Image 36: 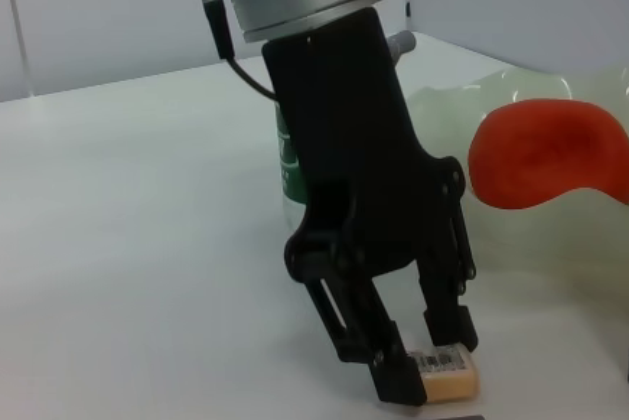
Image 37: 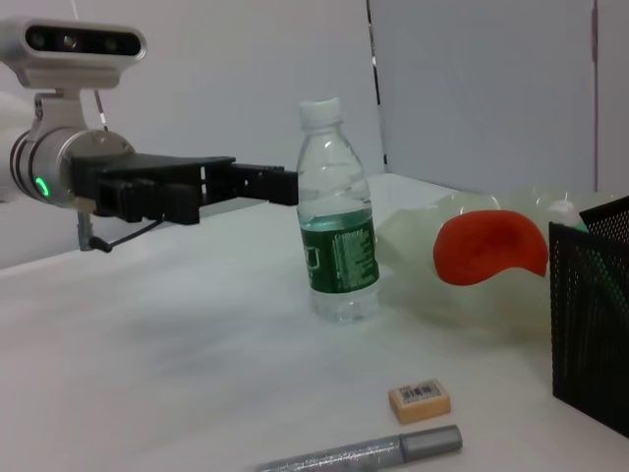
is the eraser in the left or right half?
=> Right.
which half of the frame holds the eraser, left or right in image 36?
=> Right.
